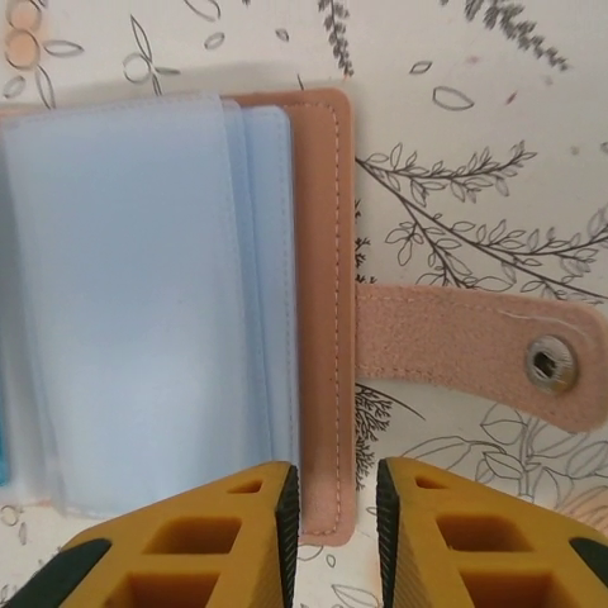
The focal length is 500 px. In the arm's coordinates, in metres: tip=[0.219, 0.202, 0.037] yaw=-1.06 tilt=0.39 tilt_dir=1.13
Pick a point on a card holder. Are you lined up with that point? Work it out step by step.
Card holder: pixel (317, 253)
Where the gripper would land: (362, 434)
Gap right in the picture ≈ -0.010 m
Gap up in the picture ≈ 0.042 m
Picture right, in the arm's axes = (cos(yaw), sin(yaw)) = (cos(-1.06), sin(-1.06)) = (0.489, -0.872)
Picture up, in the arm's axes = (-sin(yaw), cos(yaw)) = (0.872, 0.489)
Move = gap right * picture right + gap up * picture up = -0.010 * (0.489, -0.872) + 0.042 * (0.872, 0.489) = (0.032, 0.029) m
Target = tip + move = (0.219, 0.202) + (0.032, 0.029) = (0.251, 0.231) m
Length of the move = sqrt(0.032^2 + 0.029^2) = 0.043 m
Lined up (within 0.02 m)? 0.043 >= 0.02, so no
